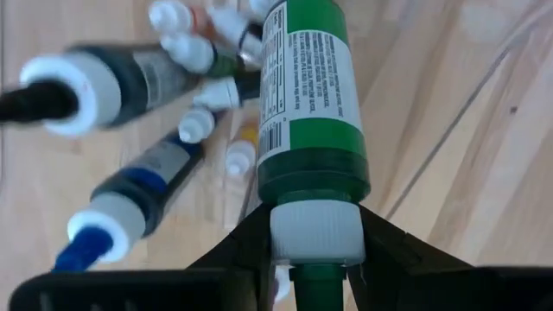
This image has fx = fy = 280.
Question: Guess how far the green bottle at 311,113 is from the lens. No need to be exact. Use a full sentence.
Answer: From the lens, the green bottle at 311,113 is about 8 cm away.

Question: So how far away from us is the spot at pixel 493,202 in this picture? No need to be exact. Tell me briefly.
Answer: The depth of the spot at pixel 493,202 is 21 cm.

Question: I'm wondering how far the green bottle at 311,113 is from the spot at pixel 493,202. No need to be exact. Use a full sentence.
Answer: Taking depth into account, the spot at pixel 493,202 and the green bottle at 311,113 are 21 cm apart.

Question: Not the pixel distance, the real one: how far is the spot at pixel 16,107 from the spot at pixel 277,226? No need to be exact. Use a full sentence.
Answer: The estimated distance from the spot at pixel 277,226 to the spot at pixel 16,107 is 8 cm.

